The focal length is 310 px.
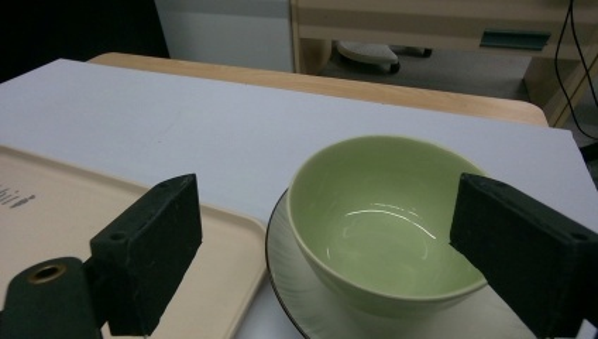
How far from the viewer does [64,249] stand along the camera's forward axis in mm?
240

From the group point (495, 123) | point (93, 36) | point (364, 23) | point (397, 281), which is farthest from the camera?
point (364, 23)

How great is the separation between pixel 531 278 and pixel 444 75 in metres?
1.828

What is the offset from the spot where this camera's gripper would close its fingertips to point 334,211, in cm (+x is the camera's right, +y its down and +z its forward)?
(1.7, 2.3, 10.7)

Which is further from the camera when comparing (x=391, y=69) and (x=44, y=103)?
(x=391, y=69)

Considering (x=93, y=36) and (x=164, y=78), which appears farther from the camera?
(x=93, y=36)

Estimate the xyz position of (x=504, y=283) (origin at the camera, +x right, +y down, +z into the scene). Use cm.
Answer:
(5.3, 2.9, 7.8)

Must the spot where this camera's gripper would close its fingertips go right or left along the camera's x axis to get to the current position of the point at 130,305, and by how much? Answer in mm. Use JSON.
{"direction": "left", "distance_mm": 44}

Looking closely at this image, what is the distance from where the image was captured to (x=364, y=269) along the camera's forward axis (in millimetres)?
201

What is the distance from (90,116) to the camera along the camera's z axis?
40.4 centimetres

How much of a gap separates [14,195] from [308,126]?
0.300 metres

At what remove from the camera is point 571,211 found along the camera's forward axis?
24.4 centimetres

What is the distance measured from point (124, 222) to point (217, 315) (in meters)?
0.151

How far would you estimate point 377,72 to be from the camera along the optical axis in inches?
67.75

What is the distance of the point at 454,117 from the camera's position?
1.158 ft

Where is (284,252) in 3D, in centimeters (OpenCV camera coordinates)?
(-1.0, 5.5, 20.4)

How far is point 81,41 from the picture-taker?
1021 mm

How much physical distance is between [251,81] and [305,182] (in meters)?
0.336

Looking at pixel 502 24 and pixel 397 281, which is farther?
pixel 502 24

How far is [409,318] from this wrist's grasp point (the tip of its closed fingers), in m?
0.093

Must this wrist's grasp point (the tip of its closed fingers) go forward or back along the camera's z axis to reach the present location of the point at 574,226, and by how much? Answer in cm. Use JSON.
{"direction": "back", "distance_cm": 4.7}

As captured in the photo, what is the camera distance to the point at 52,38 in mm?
946

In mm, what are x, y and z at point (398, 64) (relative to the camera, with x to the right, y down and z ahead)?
(567, -594, 1734)

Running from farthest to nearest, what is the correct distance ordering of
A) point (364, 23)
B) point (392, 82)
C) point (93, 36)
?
point (392, 82) → point (364, 23) → point (93, 36)

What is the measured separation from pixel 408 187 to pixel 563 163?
18.4 centimetres

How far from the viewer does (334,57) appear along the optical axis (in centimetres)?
192.8

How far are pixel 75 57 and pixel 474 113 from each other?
119.4 cm
